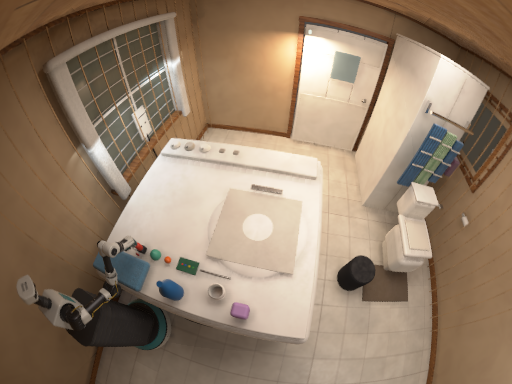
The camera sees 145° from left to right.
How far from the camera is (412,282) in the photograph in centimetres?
189.2

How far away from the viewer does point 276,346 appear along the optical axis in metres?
1.601

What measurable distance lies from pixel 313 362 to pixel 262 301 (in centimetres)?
126.6

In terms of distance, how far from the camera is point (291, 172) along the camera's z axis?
1630 millimetres

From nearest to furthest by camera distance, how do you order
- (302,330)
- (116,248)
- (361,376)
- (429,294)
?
(116,248) → (302,330) → (361,376) → (429,294)

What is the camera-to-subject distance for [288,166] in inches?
65.43

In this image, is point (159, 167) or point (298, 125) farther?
point (298, 125)

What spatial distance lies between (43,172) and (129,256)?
934mm

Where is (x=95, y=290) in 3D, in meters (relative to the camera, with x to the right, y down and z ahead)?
(-1.678, 1.030, 1.467)

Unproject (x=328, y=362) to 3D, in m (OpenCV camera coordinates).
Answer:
(0.739, 1.739, 1.453)

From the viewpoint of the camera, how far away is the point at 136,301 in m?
1.603

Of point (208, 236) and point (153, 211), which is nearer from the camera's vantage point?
point (208, 236)

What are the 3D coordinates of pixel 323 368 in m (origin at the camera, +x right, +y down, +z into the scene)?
(0.683, 1.787, 1.416)

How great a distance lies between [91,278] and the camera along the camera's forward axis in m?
1.428

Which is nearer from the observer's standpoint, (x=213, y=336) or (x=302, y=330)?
(x=302, y=330)

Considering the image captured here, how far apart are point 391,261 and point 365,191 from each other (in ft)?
3.611

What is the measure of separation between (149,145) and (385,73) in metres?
3.306

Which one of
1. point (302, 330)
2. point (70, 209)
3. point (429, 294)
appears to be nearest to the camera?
point (302, 330)

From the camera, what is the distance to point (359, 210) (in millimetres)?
2587

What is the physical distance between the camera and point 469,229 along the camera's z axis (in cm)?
139.5

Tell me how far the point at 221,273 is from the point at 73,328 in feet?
3.219

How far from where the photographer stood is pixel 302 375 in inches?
54.61

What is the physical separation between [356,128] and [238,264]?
2856mm
